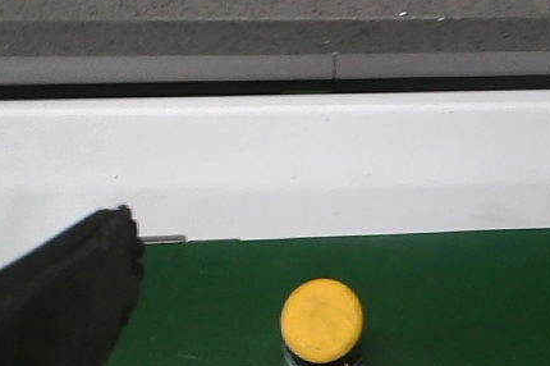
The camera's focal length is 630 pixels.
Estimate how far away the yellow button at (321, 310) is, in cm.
28.8
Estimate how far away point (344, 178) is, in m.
0.496
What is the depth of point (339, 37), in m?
0.491
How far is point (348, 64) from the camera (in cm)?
52.7
